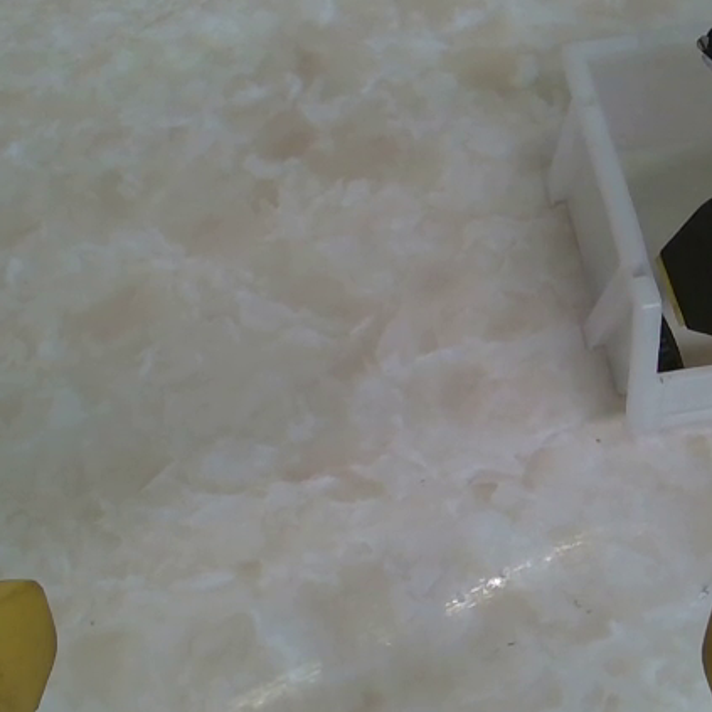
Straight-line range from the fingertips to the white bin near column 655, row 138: 367 mm.
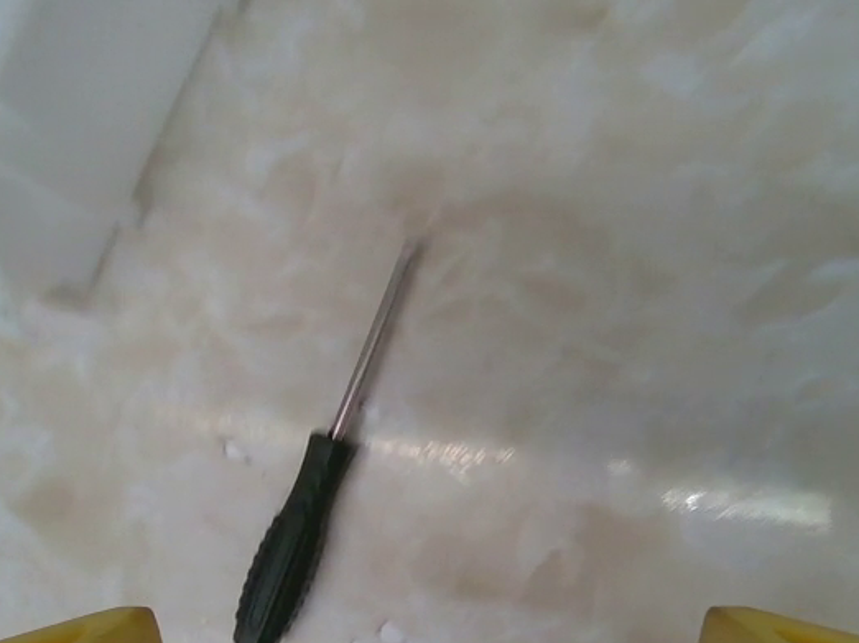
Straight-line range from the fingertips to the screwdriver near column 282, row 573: 123 mm.
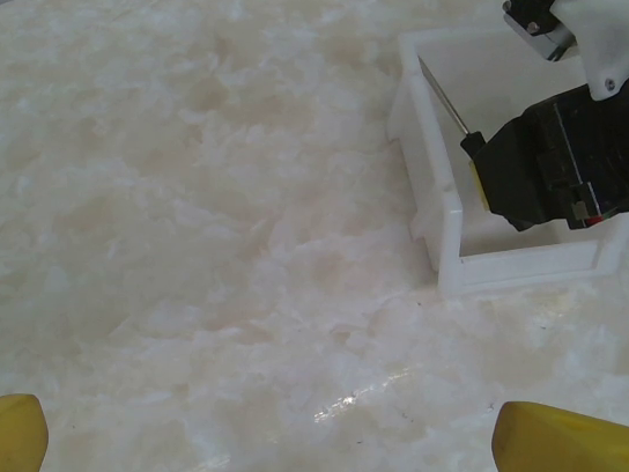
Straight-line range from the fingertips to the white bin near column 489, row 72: 360 mm.
